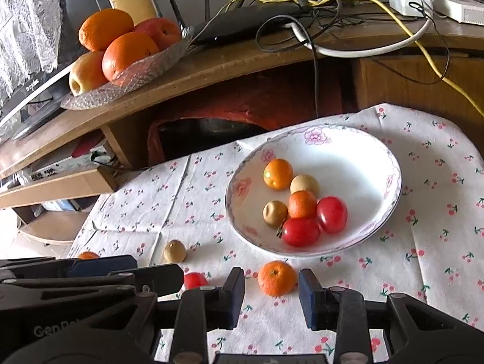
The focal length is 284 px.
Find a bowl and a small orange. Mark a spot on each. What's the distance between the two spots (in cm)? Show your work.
Bowl: pixel (389, 192), depth ≈ 25.6 cm
Small orange: pixel (276, 278), depth ≈ 23.3 cm
Gap across the image ≈ 13.2 cm
Depth gap = 25.6 - 23.3 = 2.3 cm
Straight-line distance = √(gap across the image² + depth gap²) = √(13.2² + 2.3²) = 13.4 cm
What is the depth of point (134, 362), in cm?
5.1
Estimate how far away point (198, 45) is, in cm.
43.0
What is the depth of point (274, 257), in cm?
27.7
